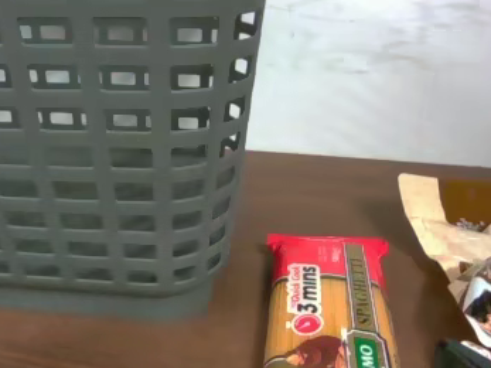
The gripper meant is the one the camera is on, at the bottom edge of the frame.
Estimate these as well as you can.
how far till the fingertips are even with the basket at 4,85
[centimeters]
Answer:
Around 18.0 centimeters forward.
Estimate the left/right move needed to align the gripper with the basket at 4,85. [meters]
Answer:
Roughly 0.110 meters left.
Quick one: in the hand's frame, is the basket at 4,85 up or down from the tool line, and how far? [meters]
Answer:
Go 0.020 meters up.
